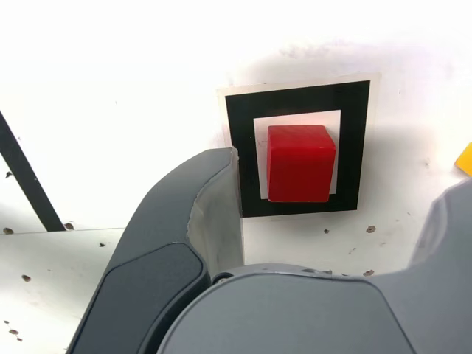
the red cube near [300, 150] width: 0.040 metres
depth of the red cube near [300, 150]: 0.175 metres
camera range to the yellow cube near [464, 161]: 0.210 metres
